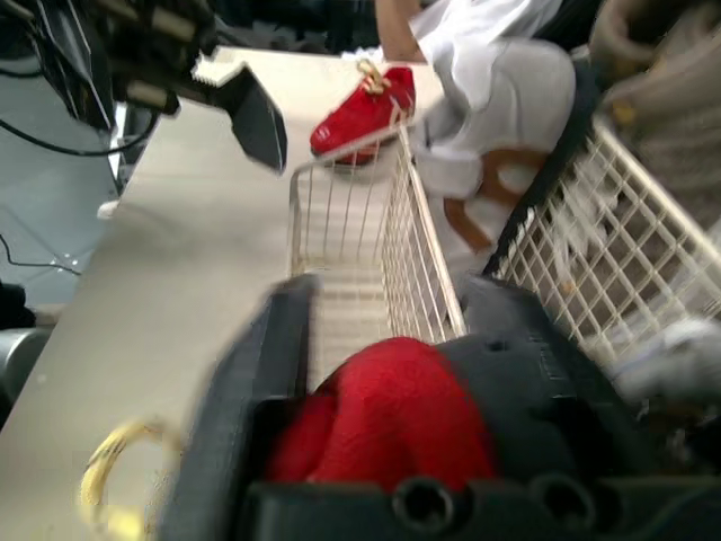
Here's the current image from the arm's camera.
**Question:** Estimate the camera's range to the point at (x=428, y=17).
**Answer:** about 89.6 cm

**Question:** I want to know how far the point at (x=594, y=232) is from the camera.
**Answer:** about 20.5 cm

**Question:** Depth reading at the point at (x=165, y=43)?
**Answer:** about 21.2 cm

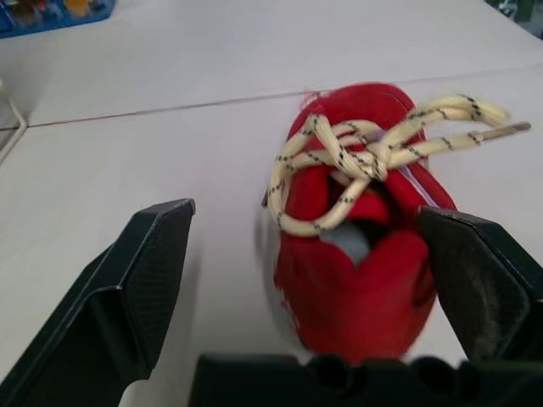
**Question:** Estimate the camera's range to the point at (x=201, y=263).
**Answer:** about 15.1 cm

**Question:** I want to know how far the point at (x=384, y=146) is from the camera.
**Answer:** about 10.6 cm

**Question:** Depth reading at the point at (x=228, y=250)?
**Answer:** about 15.4 cm

